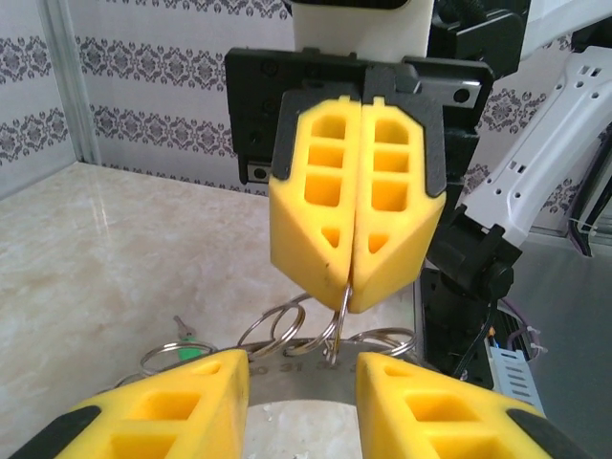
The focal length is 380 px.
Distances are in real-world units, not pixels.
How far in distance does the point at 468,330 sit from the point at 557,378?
107 millimetres

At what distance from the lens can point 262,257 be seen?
1.865 ft

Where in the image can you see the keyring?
(298, 371)

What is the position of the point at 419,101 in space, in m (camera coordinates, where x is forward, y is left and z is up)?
(0.123, -0.039, 0.043)

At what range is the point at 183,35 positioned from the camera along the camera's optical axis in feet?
2.255

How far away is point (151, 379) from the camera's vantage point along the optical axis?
0.075m

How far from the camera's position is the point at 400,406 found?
6.6cm

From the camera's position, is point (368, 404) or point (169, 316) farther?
point (169, 316)

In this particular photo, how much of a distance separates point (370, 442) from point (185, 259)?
0.505 m

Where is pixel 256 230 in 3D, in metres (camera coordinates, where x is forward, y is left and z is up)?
(0.627, 0.071, 0.003)

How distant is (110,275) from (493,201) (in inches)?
18.89

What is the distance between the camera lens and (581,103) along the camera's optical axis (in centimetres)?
34.5

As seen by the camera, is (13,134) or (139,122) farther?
(139,122)

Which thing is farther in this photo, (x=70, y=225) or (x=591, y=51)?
(x=70, y=225)

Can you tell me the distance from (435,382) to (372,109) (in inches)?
3.26

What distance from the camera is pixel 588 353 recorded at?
0.454 metres

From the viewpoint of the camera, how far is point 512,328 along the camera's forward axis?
479mm

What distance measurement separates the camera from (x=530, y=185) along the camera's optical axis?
0.367 metres
